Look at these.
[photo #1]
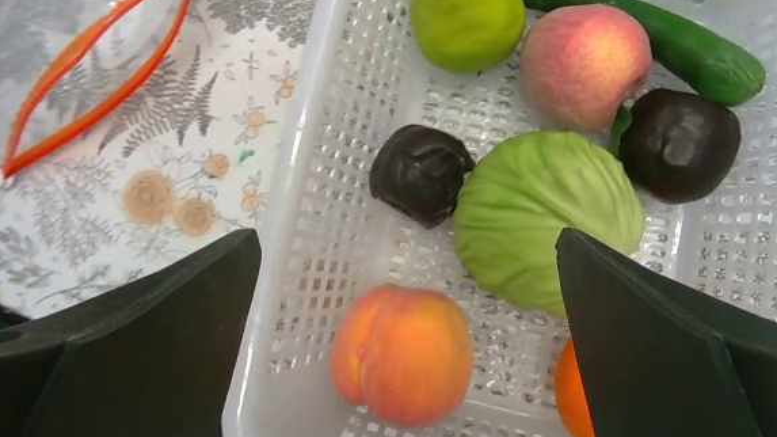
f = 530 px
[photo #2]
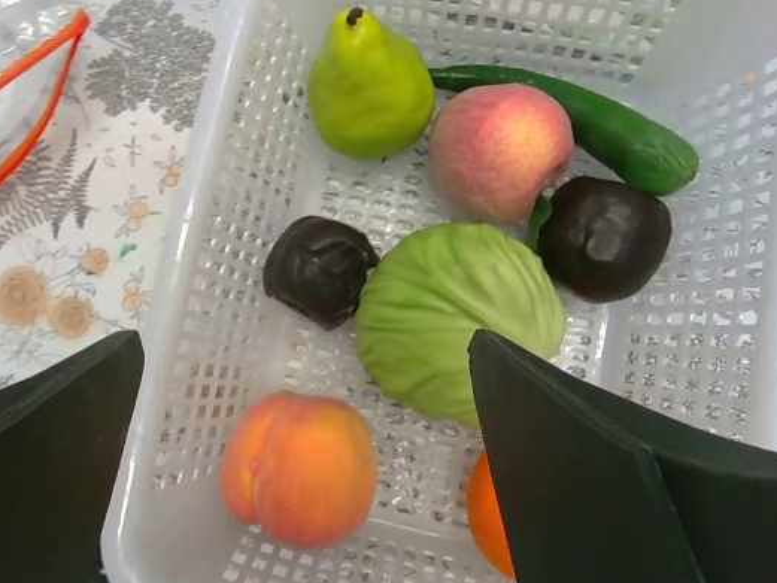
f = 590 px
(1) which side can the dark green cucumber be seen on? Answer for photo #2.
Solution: right
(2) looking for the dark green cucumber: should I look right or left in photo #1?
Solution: right
